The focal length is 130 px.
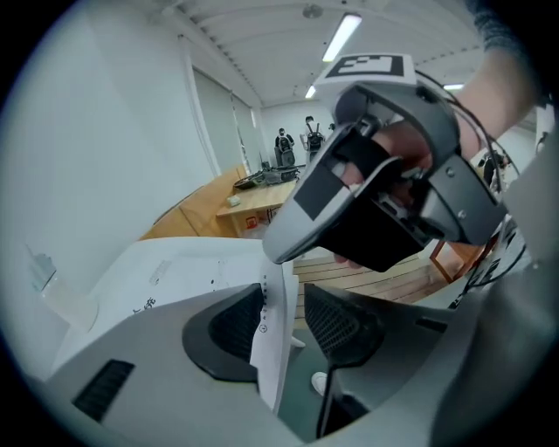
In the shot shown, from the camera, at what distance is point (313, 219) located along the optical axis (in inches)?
3.45

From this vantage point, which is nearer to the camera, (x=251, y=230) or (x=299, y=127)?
(x=251, y=230)

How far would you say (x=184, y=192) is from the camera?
0.85 metres

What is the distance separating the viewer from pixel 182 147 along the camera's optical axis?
826mm

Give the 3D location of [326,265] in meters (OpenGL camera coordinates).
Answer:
(0.429, -0.445, -1.233)

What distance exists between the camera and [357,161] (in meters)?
0.08

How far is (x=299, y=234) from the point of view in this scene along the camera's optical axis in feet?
0.31

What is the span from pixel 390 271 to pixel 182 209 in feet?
5.61

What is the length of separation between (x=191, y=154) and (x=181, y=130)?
0.723 feet

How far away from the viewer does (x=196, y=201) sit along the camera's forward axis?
890 millimetres

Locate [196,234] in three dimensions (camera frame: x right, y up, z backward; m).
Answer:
(-0.604, -0.093, -0.820)

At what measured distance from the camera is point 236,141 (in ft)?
8.07

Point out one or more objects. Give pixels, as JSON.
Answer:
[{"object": "lifted cover", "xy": [272, 332]}]

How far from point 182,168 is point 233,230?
31.37 inches

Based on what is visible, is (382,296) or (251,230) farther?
(251,230)

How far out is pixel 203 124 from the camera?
1.03 meters

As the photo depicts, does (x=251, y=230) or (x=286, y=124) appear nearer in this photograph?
(x=251, y=230)

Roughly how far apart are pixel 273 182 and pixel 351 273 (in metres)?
1.26
